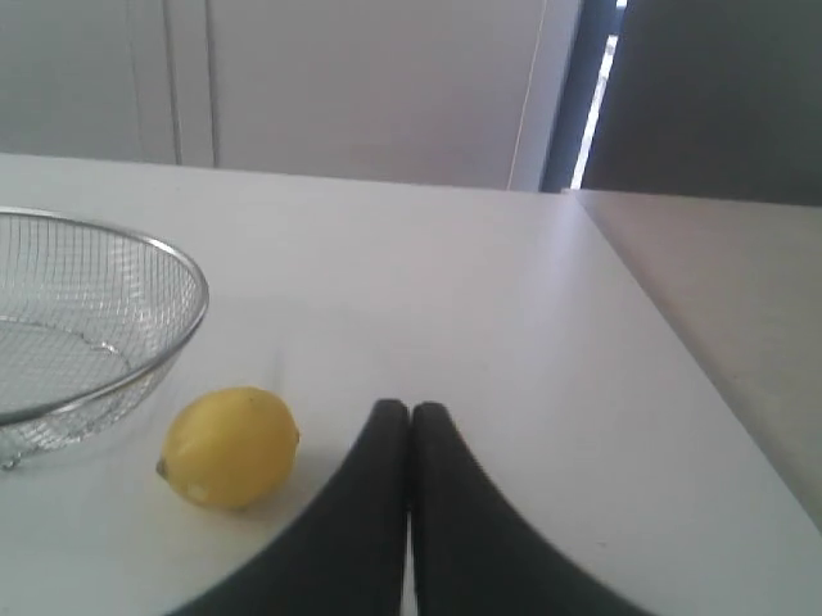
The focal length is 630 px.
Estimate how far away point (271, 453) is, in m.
0.295
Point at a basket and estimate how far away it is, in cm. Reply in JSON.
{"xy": [180, 270], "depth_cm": 39.5}
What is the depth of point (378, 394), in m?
0.405
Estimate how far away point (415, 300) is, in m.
0.509
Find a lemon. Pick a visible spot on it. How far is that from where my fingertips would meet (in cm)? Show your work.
Where the fingertips would meet: at (417, 459), depth ~ 12.0 cm
Lemon: at (229, 444), depth ~ 28.9 cm
Forward = object depth - fingertip depth = 28.9 - 12.0 = 16.9 cm
Right of the fingertips ~ -8.3 cm
Down from the fingertips ~ 4.1 cm
Distance = sqrt(forward**2 + right**2 + down**2) = sqrt(16.9**2 + (-8.3)**2 + 4.1**2) = 19.3 cm
